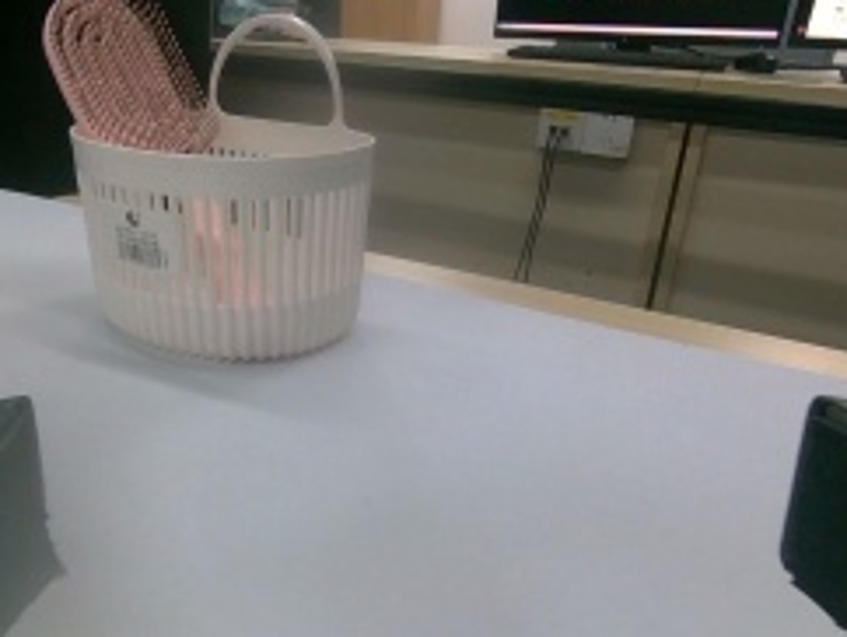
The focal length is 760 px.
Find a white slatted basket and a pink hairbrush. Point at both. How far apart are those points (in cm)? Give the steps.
White slatted basket: at (225, 243), depth ≈ 34.4 cm
Pink hairbrush: at (120, 61), depth ≈ 39.8 cm
Offset in the image plane ≈ 12.3 cm
Depth offset = 39.8 - 34.4 = 5.4 cm
Total distance = sqrt(offset in the image plane^2 + depth offset^2) = sqrt(12.3^2 + 5.4^2) = 13.4 cm
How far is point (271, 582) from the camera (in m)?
0.237
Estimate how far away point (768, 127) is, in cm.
127.8
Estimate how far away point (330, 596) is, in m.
0.233
